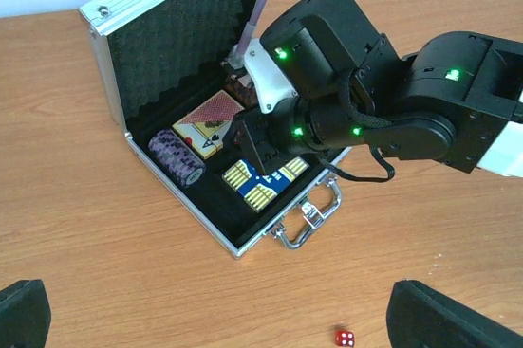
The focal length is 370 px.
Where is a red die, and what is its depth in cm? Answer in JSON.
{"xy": [345, 338], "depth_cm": 38.9}
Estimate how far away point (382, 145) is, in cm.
25.7
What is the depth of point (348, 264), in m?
0.438
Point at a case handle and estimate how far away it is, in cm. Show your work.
Position in the image: (315, 216)
Edges: (300, 203), (322, 225)
Apparent span = √((322 − 300)² + (225 − 203)²) = 31 px
True span ≈ 3.8 cm
Distance from the camera = focal length × true span / apparent span = 370 × 3.8 / 31 = 45.4 cm
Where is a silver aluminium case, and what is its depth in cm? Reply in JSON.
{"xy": [108, 12], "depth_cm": 29.1}
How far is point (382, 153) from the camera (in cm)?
26.1
